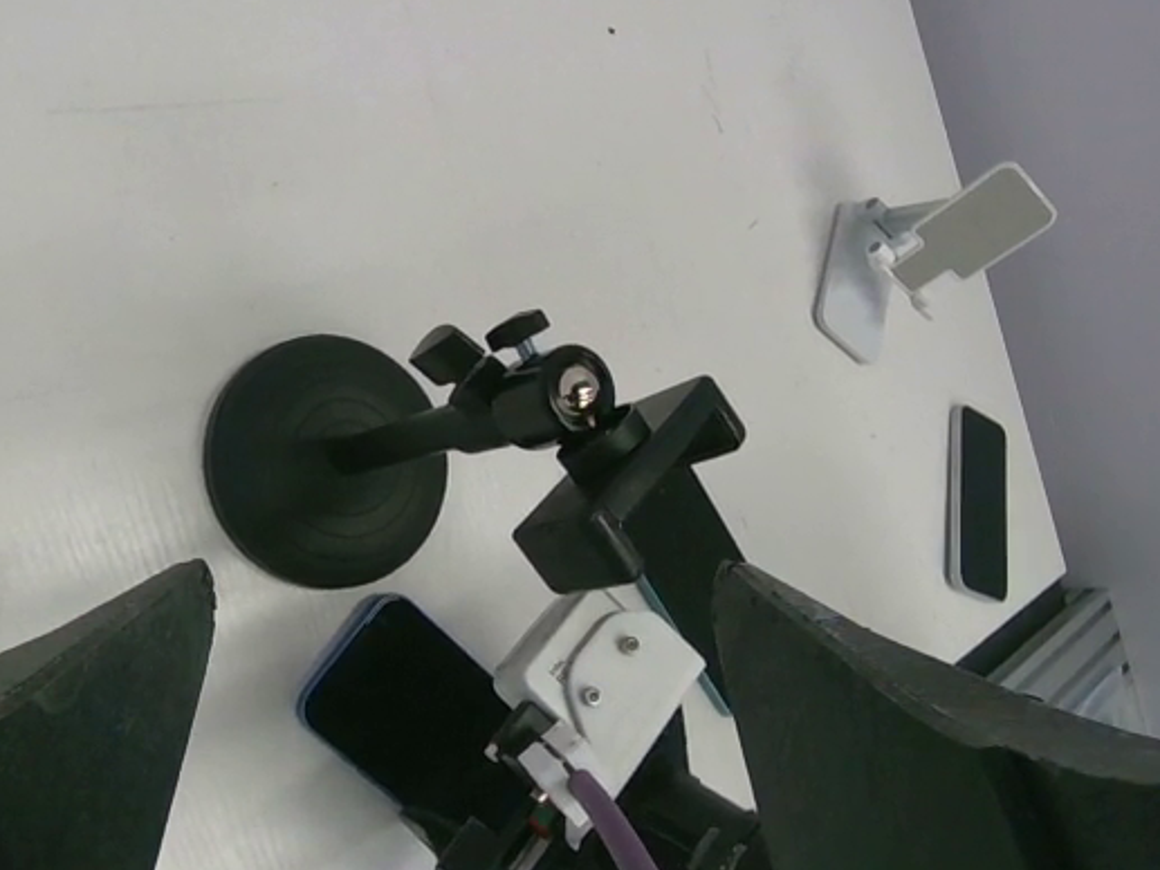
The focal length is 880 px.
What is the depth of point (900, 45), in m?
0.71
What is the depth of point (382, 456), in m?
0.34
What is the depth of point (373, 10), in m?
0.43
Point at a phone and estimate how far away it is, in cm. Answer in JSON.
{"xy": [977, 561], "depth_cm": 65.8}
